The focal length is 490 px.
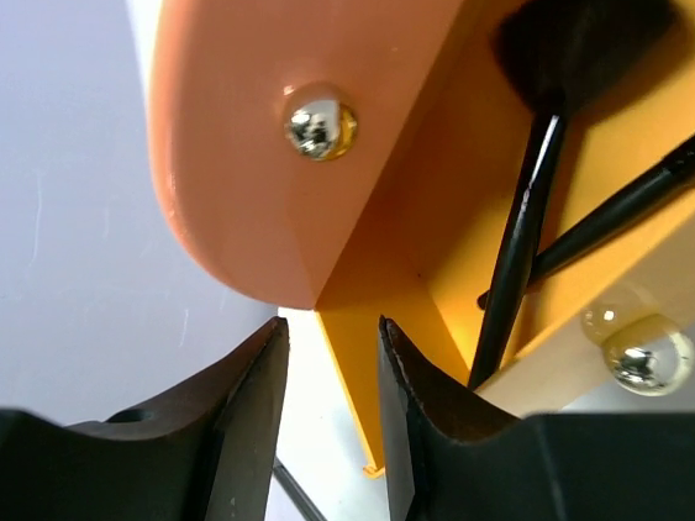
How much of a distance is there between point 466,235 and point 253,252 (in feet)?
0.367

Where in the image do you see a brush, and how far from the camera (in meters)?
(520, 256), 0.191 meters

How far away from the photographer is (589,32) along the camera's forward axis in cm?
17.4

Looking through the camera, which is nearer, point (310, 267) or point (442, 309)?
point (310, 267)

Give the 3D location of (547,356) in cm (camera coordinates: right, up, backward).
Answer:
(5.6, -2.7, -13.4)

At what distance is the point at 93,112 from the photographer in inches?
25.05

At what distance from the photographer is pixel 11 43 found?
1.928ft

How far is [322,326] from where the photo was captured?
0.764ft

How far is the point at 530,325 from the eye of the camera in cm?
21.4

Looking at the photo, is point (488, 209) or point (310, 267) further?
point (488, 209)

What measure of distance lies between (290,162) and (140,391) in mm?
655

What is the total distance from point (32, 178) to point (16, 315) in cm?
17.7

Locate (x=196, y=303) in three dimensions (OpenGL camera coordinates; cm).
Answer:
(-22.7, -6.5, -73.1)

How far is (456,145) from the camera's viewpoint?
0.246 m

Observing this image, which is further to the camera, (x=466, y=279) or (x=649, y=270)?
(x=466, y=279)

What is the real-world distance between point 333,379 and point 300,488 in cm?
22.4

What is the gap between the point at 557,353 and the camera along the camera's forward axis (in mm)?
136

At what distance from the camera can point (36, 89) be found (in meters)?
0.605
